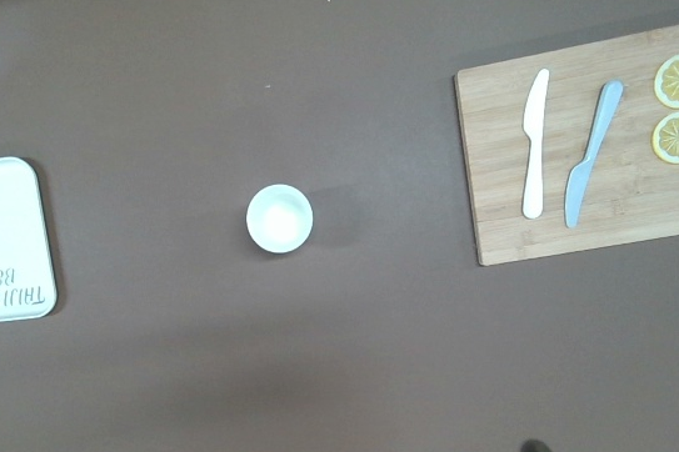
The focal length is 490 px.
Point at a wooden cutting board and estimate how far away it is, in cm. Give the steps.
Pixel: (639, 196)
Endpoints: (571, 48), (603, 246)
Size in pixels = √((603 - 571)² + (246 - 48)²) = 201 px
Actual size ≈ 23.9 cm
Distance from the camera = focal length × actual size / size in pixels = 490 × 23.9 / 201 = 58.3 cm
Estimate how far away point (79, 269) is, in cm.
66.5
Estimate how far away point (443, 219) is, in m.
0.61
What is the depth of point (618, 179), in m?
0.58
